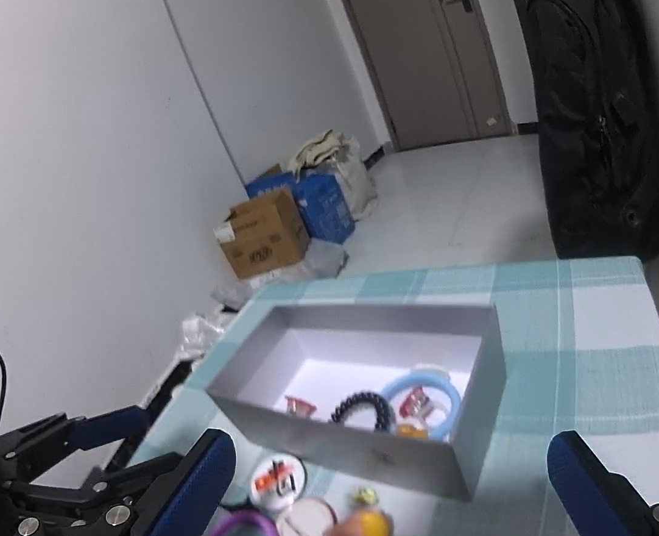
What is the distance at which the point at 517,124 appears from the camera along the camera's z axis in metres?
2.111

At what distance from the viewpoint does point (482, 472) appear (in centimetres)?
17.5

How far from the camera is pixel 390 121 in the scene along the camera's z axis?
253.3 cm

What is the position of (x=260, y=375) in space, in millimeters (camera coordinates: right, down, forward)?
(-57, 85, 291)

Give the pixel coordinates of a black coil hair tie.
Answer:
[363,409]

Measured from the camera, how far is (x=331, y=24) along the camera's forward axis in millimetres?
2144

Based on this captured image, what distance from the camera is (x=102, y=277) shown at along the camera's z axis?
984 mm

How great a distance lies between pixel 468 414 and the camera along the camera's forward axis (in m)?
0.156

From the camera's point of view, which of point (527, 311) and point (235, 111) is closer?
point (527, 311)

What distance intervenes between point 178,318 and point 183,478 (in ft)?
3.994

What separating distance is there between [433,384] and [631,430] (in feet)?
0.450

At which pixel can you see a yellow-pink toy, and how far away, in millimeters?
[360, 535], 156 millimeters

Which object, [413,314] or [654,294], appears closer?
[413,314]

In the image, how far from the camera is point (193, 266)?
1267mm

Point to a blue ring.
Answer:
(424, 397)

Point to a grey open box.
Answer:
(360, 443)

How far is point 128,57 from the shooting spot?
3.336 feet

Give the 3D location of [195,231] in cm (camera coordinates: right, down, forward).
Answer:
(-48.1, -14.0, 128.3)

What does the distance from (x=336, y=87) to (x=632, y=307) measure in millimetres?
2272

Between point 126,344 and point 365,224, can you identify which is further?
point 365,224

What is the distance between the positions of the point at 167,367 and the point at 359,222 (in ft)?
3.394
